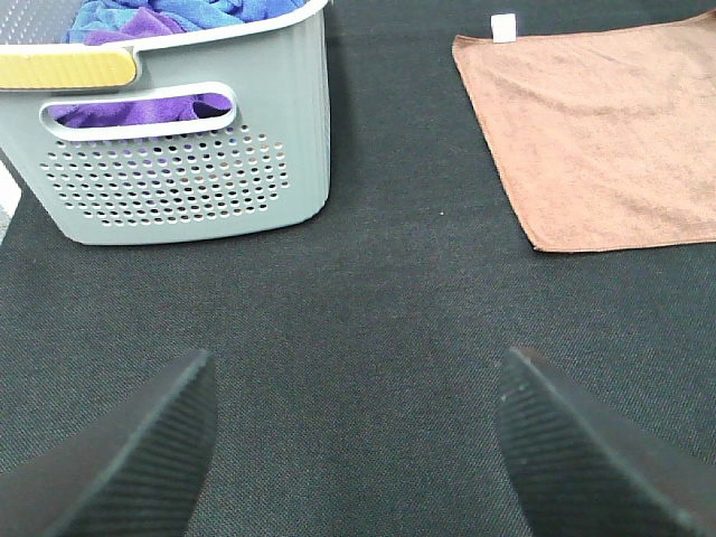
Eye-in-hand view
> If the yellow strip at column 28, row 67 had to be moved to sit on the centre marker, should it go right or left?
right
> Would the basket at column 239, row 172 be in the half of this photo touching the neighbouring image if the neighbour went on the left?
yes
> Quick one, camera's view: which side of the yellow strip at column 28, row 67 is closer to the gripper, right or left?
right
